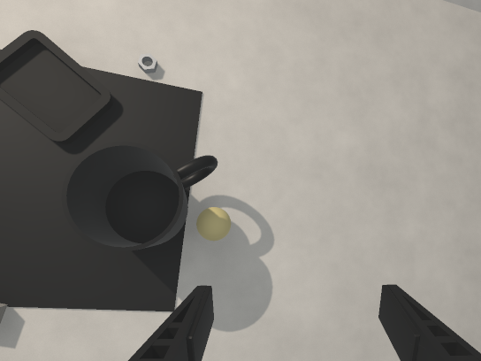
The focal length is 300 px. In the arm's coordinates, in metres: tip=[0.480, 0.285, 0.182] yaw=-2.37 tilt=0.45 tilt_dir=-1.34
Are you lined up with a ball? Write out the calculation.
Ball: at (213, 224)
Where the gripper would land: (241, 263)
Offset right in the image: about -0.031 m
Offset up in the image: about 0.041 m
Image right, in the arm's axes = (cos(yaw), sin(yaw)) = (cos(-2.37), sin(-2.37)) = (-0.717, -0.697)
Image up, in the arm's axes = (-sin(yaw), cos(yaw)) = (0.697, -0.717)
Move = offset right * image right + offset up * image up = -0.031 * (-0.717, -0.697) + 0.041 * (0.697, -0.717) = (0.051, -0.008) m
Target = tip + move = (0.480, 0.285) + (0.051, -0.008) = (0.531, 0.277) m
Distance to move = sqrt(0.051^2 + (-0.008)^2) = 0.052 m
Lined up (within 0.02 m)? 0.052 >= 0.02, so no
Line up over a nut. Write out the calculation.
Nut: at (145, 58)
Where the gripper would land: (241, 263)
Offset right in the image: about -0.100 m
Offset up in the image: about 0.211 m
Image right, in the arm's axes = (cos(yaw), sin(yaw)) = (cos(-2.37), sin(-2.37)) = (-0.717, -0.697)
Image up, in the arm's axes = (-sin(yaw), cos(yaw)) = (0.697, -0.717)
Move = offset right * image right + offset up * image up = -0.100 * (-0.717, -0.697) + 0.211 * (0.697, -0.717) = (0.219, -0.082) m
Target = tip + move = (0.480, 0.285) + (0.219, -0.082) = (0.699, 0.203) m
Distance to move = sqrt(0.219^2 + (-0.082)^2) = 0.234 m
Lined up already (within 0.02 m)? 0.234 >= 0.02, so no
